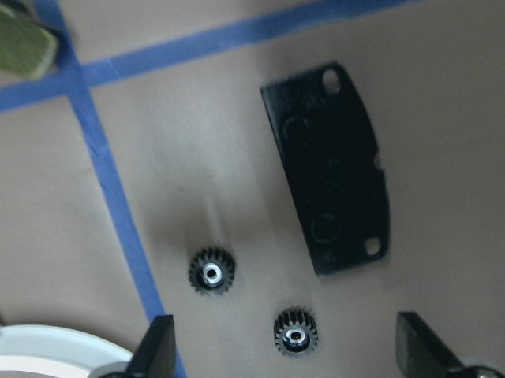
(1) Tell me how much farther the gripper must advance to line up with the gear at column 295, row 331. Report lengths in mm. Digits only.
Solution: 21
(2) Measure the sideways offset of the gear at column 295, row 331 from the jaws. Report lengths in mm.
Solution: 8 right
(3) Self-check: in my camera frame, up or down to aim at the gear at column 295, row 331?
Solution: down
